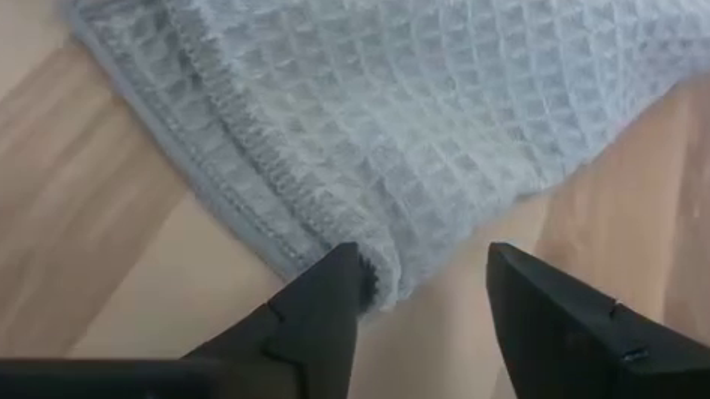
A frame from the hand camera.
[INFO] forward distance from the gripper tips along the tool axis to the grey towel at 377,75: 0.03 m.
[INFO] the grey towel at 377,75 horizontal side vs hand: Left.
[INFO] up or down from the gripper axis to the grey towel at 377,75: Up.
